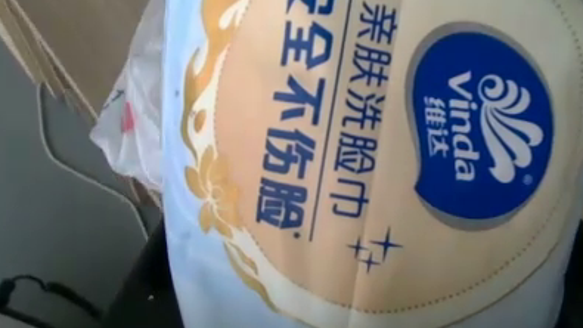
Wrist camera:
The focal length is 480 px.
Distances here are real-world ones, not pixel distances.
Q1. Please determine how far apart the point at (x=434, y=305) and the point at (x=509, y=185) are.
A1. 0.8in

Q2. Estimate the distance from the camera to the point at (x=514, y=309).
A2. 2.7in

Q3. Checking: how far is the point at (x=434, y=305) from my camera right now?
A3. 2.6in

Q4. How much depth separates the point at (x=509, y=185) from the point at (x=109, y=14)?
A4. 16.9in

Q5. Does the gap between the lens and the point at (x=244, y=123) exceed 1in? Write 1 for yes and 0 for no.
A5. 1

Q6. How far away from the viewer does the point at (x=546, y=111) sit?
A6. 2.5in

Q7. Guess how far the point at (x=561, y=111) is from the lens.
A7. 2.5in

